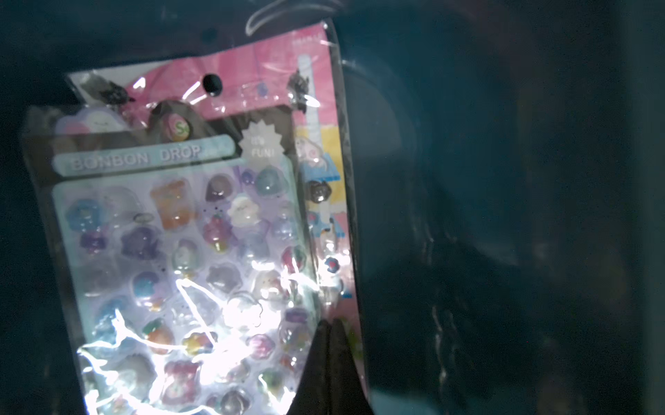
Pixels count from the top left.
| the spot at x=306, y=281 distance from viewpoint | 3.8 in |
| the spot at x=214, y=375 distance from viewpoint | 3.9 in |
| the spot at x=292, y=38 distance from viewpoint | 3.2 in |
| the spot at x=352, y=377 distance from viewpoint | 2.6 in |
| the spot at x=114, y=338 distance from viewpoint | 3.7 in |
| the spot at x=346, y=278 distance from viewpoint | 3.8 in |
